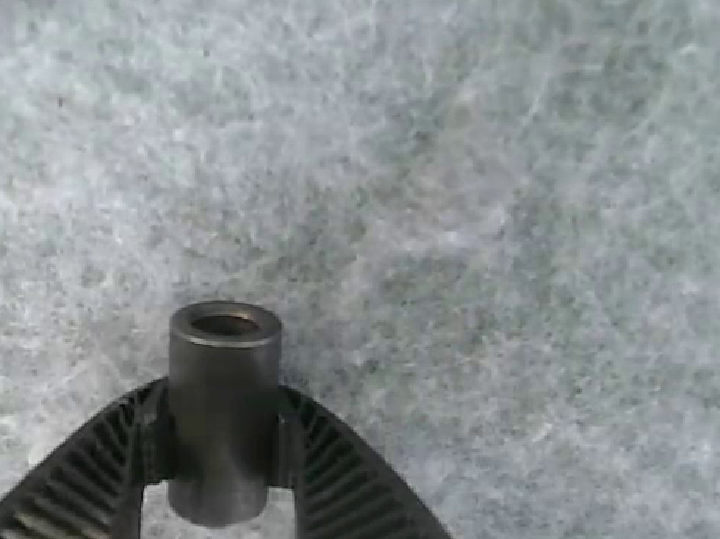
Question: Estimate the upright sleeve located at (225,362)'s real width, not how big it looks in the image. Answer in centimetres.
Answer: About 1.8 cm, judging by the image.

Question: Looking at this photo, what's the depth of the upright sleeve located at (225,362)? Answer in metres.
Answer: Maybe 0.106 m.

